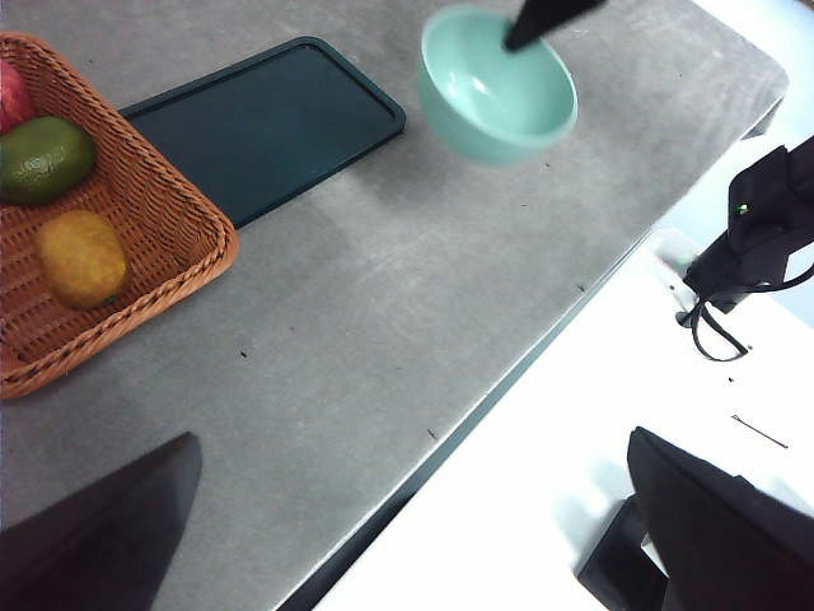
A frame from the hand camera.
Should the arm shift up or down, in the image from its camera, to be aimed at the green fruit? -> Up.
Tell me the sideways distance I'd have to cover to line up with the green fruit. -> Left: 27.5 cm.
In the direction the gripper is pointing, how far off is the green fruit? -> 33.2 cm.
